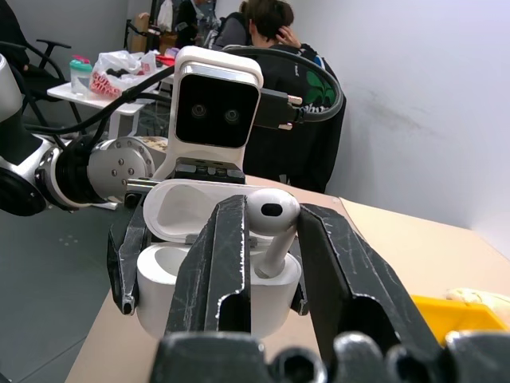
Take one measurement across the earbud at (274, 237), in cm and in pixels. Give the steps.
True size ≈ 3.0 cm
Edge pixels: (274, 189), (274, 277)
Size in the image = 277 - 189 = 88 px
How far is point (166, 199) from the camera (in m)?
0.131
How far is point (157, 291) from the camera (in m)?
0.090
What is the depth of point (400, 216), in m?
0.733
